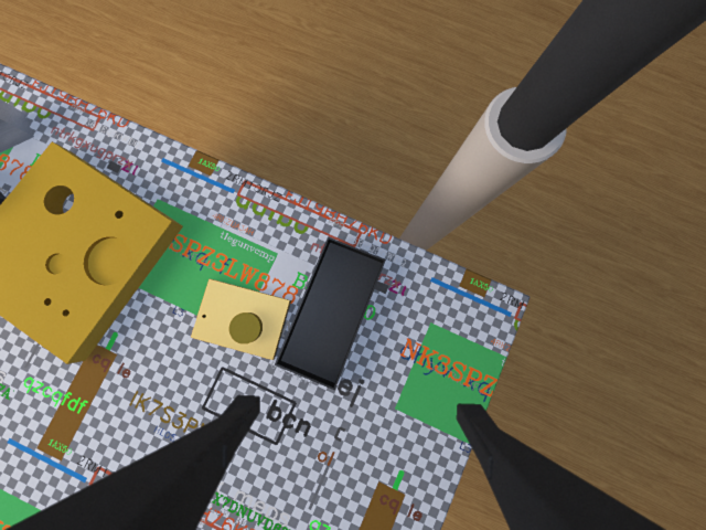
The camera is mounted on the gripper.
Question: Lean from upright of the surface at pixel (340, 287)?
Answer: approximately 90 degrees

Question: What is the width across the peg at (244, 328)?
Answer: approximately 0.03 meters

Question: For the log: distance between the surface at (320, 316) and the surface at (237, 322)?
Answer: approximately 0.08 meters

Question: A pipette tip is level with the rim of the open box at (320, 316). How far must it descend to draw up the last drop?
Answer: approximately 0.02 meters

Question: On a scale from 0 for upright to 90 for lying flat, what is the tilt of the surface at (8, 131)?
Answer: approximately 0 degrees

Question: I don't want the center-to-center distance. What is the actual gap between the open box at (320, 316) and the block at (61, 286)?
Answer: approximately 0.16 meters

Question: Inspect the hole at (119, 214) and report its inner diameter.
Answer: approximately 0.01 meters

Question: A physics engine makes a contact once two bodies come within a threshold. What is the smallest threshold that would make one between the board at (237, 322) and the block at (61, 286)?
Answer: approximately 0.06 meters

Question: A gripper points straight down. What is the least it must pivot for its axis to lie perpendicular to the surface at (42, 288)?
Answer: approximately 0 degrees

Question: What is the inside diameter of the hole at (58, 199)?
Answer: approximately 0.03 meters

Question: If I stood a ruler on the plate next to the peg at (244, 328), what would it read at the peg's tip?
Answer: approximately 0.01 meters

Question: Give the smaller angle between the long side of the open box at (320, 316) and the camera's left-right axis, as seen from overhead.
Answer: approximately 68 degrees

